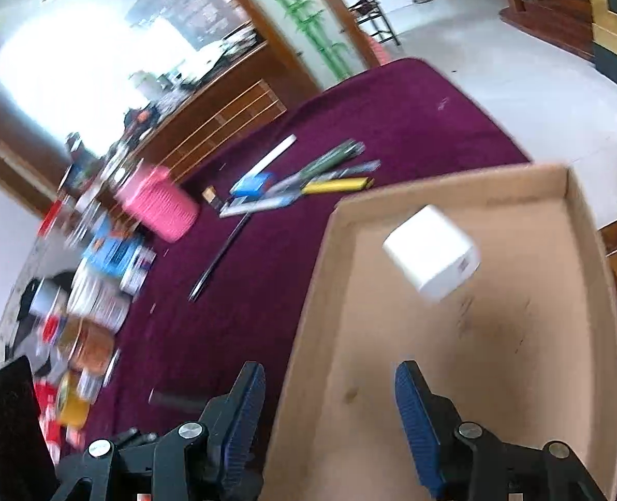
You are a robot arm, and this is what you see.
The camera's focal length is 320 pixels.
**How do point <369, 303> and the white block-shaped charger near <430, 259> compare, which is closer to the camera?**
white block-shaped charger near <430, 259>

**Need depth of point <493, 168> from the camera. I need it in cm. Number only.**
25.2

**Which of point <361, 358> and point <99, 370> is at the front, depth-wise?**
point <361, 358>

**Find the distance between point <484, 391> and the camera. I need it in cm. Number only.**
15.6

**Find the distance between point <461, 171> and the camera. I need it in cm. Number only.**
27.1

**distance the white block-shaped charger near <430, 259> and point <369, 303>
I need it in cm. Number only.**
6.4

